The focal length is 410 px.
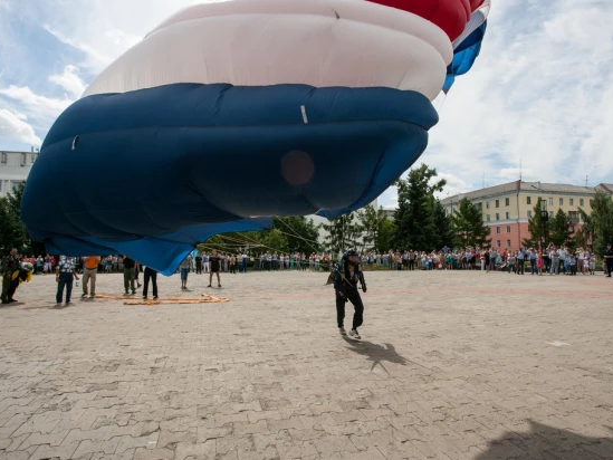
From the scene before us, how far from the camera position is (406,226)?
1795 inches

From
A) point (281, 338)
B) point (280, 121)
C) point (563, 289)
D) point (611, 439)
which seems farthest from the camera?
point (563, 289)

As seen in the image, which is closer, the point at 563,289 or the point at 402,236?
the point at 563,289

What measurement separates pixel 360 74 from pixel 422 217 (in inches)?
1761

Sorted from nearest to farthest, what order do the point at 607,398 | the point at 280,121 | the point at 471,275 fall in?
the point at 280,121 → the point at 607,398 → the point at 471,275

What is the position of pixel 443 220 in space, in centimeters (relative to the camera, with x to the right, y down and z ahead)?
(1738, -120, 5103)

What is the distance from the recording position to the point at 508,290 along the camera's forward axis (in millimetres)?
15800

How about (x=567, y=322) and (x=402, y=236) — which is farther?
(x=402, y=236)

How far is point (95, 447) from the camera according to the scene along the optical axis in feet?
12.6

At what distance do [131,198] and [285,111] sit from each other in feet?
4.13

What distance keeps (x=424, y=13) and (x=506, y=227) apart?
83633mm

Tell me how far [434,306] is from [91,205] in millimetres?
10555

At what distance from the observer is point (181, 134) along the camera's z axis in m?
2.66

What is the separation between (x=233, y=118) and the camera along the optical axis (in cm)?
259

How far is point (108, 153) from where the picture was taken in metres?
2.84

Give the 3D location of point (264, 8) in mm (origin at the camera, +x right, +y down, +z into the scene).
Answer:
(-282, -1483, 2739)

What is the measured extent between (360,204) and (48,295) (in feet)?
55.4

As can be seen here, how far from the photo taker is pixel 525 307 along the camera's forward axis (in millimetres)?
11270

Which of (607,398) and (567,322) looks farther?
(567,322)

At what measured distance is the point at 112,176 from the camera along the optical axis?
9.34ft

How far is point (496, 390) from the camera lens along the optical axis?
16.7ft

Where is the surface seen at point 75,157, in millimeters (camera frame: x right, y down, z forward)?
(-1628, -508, 2931)

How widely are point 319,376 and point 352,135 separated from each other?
13.5 feet
